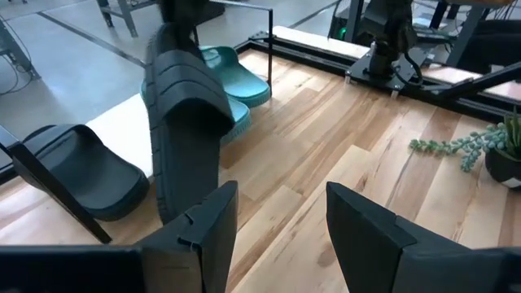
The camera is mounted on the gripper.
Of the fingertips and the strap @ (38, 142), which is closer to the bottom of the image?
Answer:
The fingertips are nearer the bottom of the image than the strap @ (38, 142).
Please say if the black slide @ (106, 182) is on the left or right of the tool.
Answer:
Measured against the claw, the black slide @ (106, 182) lies left.
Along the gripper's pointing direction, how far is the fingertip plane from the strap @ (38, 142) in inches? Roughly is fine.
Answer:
The fingertips would draw level with the strap @ (38, 142) after a forward move of 9 inches.
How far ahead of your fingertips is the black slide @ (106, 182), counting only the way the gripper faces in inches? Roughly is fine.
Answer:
Along the gripper's pointing direction, the black slide @ (106, 182) lies ahead of the fingertips by 8 inches.
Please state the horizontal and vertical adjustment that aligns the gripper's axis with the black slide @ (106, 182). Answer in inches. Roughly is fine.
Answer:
The sideways and vertical offset from the gripper's axis to the black slide @ (106, 182) is 8 inches left and 4 inches down.
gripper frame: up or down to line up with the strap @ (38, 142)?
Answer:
In the gripper's frame, pointing straight at the strap @ (38, 142) requires the gripper to move down.
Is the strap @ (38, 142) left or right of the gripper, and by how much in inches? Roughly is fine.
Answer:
With respect to the gripper tips, the lateral displacement of the strap @ (38, 142) is 12 inches left.
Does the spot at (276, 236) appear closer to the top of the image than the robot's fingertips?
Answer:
No.
